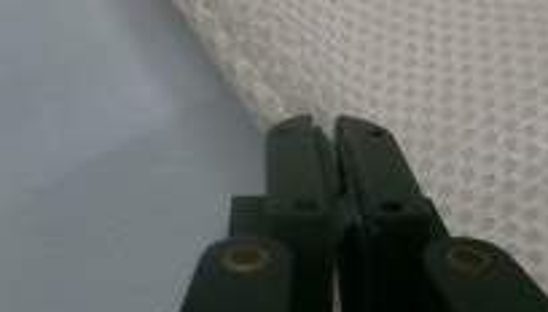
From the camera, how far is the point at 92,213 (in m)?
0.142

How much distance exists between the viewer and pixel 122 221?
0.143 metres

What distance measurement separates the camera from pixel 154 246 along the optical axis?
0.467 ft

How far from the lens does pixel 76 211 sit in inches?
5.59

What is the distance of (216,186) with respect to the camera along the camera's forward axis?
14.4cm

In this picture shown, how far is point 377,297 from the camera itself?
8.1 cm
